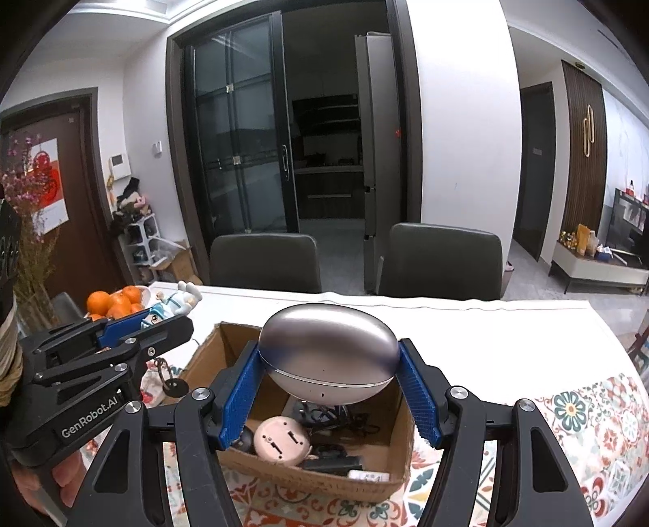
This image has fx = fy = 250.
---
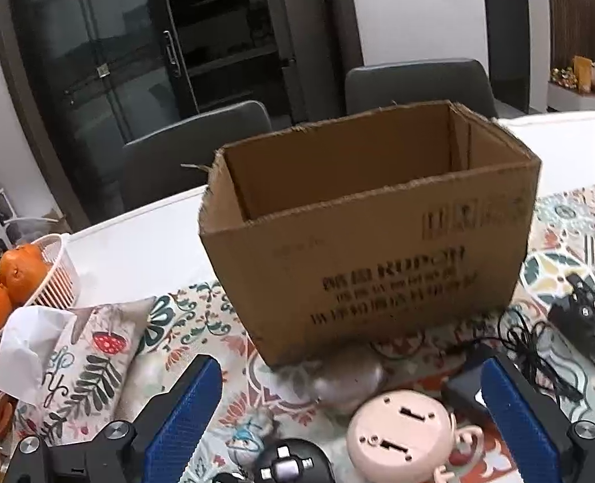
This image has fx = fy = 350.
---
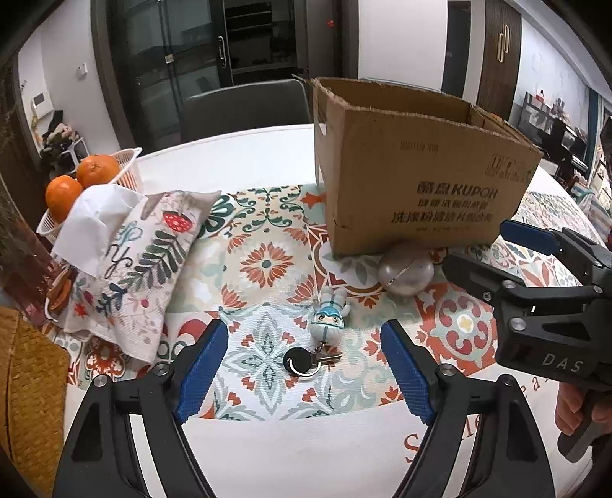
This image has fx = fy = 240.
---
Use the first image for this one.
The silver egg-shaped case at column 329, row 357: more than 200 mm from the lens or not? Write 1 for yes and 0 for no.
0
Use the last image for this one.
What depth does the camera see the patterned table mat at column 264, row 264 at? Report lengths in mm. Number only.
236
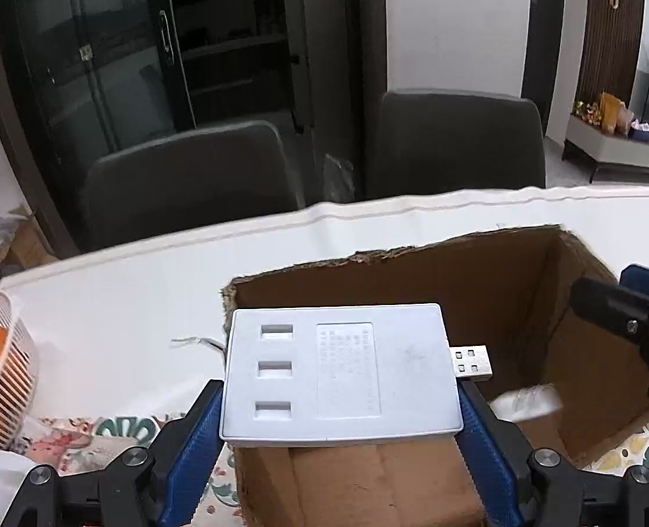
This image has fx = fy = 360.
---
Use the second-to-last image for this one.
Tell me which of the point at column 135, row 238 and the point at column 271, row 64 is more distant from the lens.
point at column 271, row 64
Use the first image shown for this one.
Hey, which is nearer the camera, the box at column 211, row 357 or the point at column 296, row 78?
box at column 211, row 357
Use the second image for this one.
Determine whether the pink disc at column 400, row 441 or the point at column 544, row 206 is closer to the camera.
pink disc at column 400, row 441
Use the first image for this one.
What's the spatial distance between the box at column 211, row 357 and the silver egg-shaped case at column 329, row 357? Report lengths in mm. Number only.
235
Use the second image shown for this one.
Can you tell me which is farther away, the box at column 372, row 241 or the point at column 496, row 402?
box at column 372, row 241
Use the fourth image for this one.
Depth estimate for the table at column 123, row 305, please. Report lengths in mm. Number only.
402
